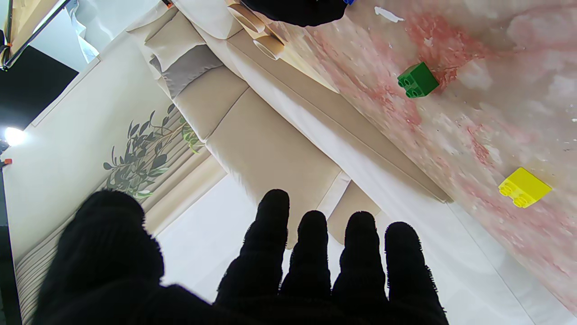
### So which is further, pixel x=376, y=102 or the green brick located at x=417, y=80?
pixel x=376, y=102

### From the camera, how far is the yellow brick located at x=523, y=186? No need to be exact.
24 centimeters

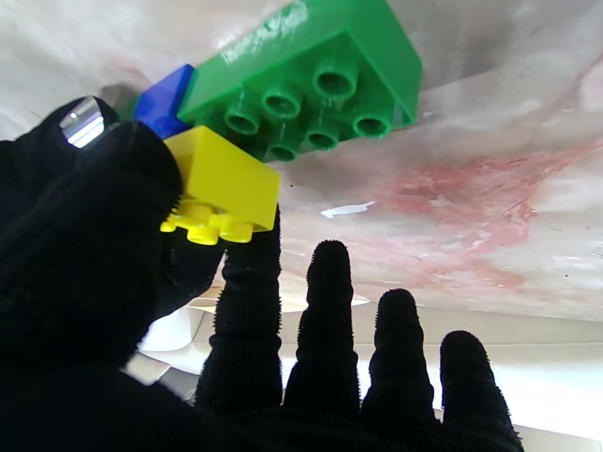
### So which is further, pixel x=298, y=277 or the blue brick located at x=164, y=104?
pixel x=298, y=277

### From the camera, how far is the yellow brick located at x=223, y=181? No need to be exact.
10 centimeters

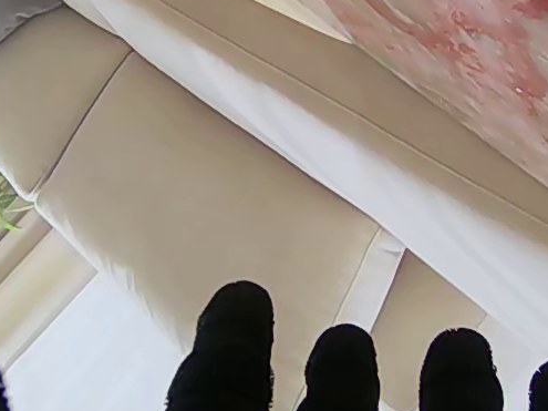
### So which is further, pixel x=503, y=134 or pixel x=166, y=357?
pixel x=166, y=357

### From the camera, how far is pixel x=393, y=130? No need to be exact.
57 centimeters

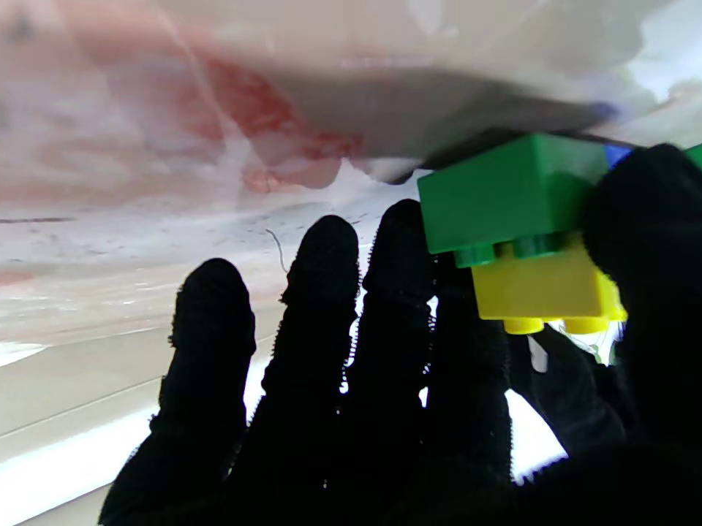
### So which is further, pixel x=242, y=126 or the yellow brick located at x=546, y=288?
the yellow brick located at x=546, y=288

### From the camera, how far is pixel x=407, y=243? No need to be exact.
10 centimeters

